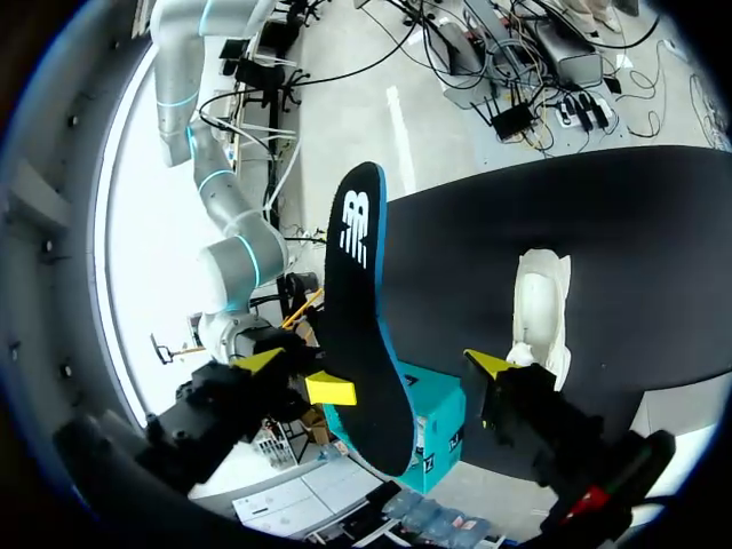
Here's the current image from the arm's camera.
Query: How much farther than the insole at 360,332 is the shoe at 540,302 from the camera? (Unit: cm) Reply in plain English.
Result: Roughly 11.6 centimeters.
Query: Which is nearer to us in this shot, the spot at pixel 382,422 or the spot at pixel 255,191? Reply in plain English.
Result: It looks like the spot at pixel 382,422 is nearer.
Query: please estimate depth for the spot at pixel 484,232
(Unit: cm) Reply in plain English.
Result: Its depth is about 40.3 centimeters.
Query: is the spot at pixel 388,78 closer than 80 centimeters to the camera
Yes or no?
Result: no
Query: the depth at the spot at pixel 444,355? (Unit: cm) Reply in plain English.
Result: That's 50.0 centimeters.
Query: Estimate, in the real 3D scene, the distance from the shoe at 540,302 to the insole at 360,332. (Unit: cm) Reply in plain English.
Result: Somewhere around 26.8 centimeters.
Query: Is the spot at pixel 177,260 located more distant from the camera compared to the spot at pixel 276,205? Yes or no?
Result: no
